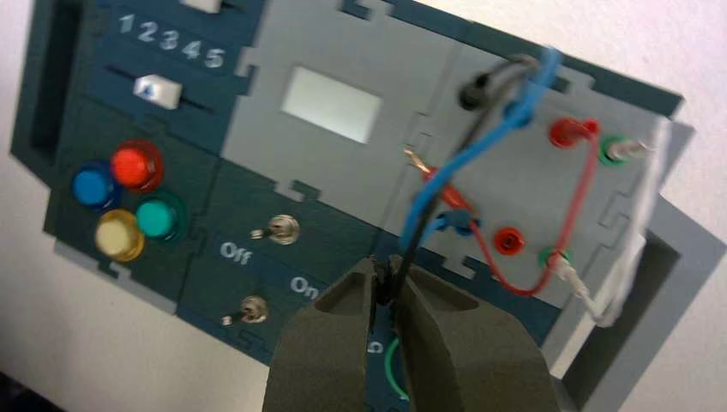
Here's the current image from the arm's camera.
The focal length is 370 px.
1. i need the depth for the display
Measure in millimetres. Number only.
190
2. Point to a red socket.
(508, 239)
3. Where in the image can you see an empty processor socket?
Not in frame.
